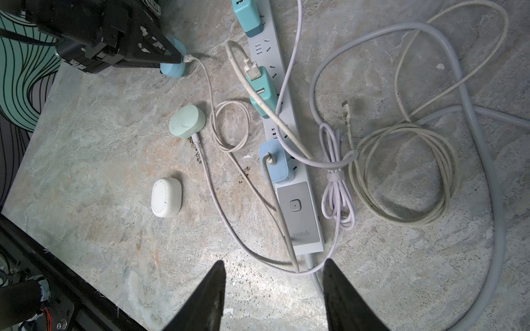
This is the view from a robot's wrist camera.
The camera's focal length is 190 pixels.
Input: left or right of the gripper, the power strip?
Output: Pretty sure it's right.
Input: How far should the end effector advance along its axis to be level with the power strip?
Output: 4.9 inches or so.
